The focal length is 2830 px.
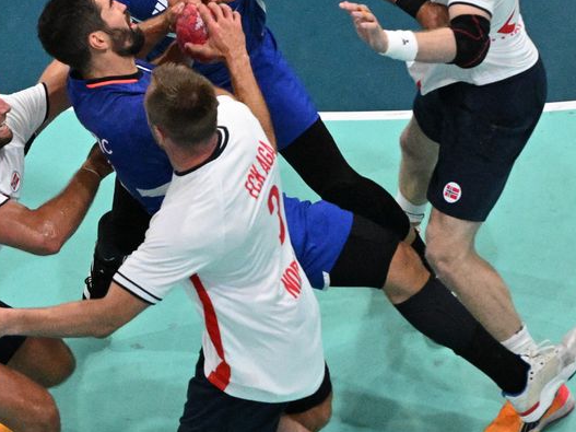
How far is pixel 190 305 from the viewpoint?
45.1 feet

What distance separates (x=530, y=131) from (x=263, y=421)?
8.03 ft

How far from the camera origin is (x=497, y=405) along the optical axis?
487 inches

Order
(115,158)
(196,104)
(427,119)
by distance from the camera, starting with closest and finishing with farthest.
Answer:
(196,104) → (115,158) → (427,119)

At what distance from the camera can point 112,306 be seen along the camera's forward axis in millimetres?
9297

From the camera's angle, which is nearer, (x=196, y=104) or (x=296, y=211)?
(x=196, y=104)

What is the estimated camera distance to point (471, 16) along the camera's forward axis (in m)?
10.9

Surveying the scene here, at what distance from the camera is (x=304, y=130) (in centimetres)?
1228

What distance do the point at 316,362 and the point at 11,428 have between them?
153 centimetres

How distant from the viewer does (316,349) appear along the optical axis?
987 cm

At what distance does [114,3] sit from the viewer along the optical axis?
34.7 ft

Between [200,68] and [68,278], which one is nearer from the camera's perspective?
[200,68]

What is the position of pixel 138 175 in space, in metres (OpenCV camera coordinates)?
(-0.57, -0.15, 10.80)

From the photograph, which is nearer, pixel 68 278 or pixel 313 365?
pixel 313 365

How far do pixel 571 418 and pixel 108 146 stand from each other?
8.62 feet

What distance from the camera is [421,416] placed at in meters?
12.3

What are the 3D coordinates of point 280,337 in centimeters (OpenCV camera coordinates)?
(-3, 41, 962)

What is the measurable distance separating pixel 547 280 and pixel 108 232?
87.0 inches

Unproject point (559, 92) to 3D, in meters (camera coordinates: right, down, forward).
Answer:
(1.52, -0.69, 15.96)

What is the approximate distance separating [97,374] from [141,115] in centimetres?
300

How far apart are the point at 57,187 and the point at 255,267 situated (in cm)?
608

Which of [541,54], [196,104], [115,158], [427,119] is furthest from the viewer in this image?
[541,54]

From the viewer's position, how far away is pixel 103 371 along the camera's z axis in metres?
13.1
